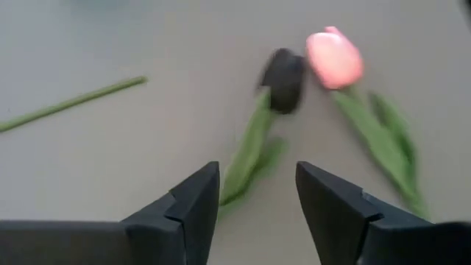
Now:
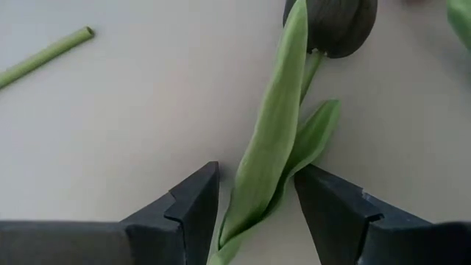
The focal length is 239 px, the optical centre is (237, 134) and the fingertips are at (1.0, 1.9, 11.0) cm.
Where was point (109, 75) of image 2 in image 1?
[149, 106]
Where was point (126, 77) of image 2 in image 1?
[160, 109]
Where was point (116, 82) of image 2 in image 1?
[153, 111]
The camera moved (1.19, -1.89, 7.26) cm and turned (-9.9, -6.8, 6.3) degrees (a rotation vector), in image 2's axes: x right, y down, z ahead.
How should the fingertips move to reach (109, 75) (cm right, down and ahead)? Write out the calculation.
Match in image 1: (149, 106)
Lens distortion: small
Corrected for the turn = (149, 106) rotated by (9.9, 6.8, -6.3) degrees = (173, 73)
Parallax in x = 173 - 109 = 64 px
Pixels from centre = 173 - 237 = -64 px
Depth = (focal length · move right - pixels from centre · move ahead) / parallax = (239 · 1.19 - (-64) · 7.26) / 64 = (284.41 - (-464.64)) / 64 = 749.05 / 64 = 11.7 cm
Right of the camera = (x - centre x) · depth / focal length = (109 - 237) · 11.7 / 239 = -6.3 cm
Down from the camera = (y - centre y) · depth / focal length = (75 - 134) · 11.7 / 239 = -2.9 cm
Offset = (right, down, depth) - fingertips = (-6.3, -2.9, 11.7) - (1.0, 1.9, 11.0) = (-7.3, -4.8, 0.7) cm
Between the fingers? no
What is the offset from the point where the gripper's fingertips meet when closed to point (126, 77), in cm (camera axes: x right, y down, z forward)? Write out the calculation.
Match in image 1: (160, 109)
Lens distortion: small
Corrected for the turn = (160, 109) rotated by (9.9, 6.8, -6.3) degrees = (184, 75)
Parallax in x = 184 - 126 = 58 px
Pixels from centre = 184 - 237 = -53 px
Depth = (focal length · move right - pixels from centre · move ahead) / parallax = (239 · 1.19 - (-53) · 7.26) / 58 = (284.41 - (-384.78)) / 58 = 669.19 / 58 = 11.5 cm
Right of the camera = (x - centre x) · depth / focal length = (126 - 237) · 11.5 / 239 = -5.3 cm
Down from the camera = (y - centre y) · depth / focal length = (77 - 134) · 11.5 / 239 = -2.7 cm
Offset = (right, down, depth) - fingertips = (-5.3, -2.7, 11.5) - (1.0, 1.9, 11.0) = (-6.3, -4.6, 0.5) cm
Between the fingers? no
